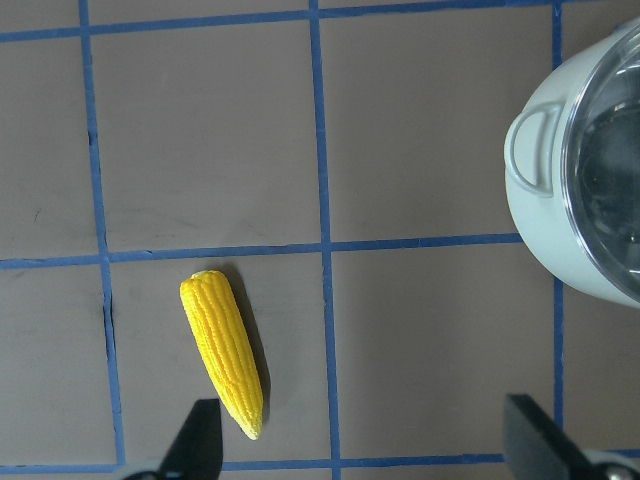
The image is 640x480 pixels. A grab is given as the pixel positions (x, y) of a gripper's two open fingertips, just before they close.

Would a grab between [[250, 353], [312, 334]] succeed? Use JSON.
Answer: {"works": false, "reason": "finger_hits_object"}

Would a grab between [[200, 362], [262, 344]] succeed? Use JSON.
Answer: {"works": true}

